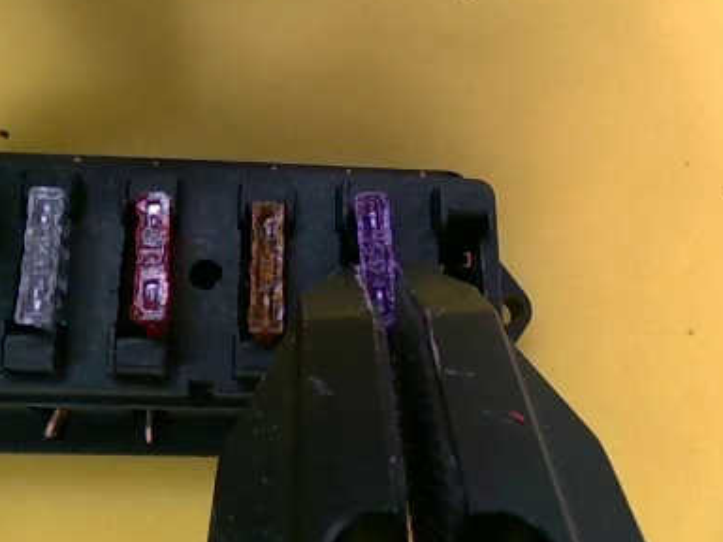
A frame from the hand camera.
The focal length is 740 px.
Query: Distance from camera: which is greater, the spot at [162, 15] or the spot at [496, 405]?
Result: spot at [162, 15]
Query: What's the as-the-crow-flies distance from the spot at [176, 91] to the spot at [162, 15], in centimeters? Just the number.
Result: 1.7
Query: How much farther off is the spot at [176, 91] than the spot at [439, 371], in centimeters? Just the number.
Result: 7.2
